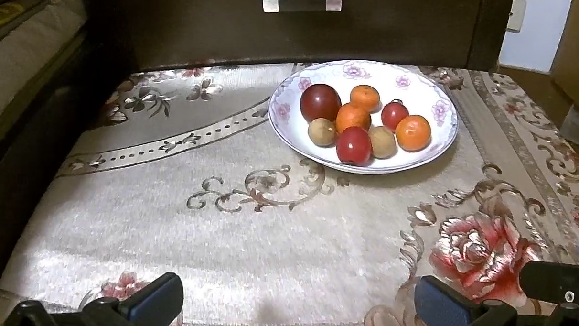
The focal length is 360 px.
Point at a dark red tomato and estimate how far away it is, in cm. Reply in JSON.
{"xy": [320, 101], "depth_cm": 32.4}
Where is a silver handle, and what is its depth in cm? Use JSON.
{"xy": [294, 0], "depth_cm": 35.9}
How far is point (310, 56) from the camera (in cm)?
43.1
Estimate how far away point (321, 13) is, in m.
0.387
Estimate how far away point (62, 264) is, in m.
0.241
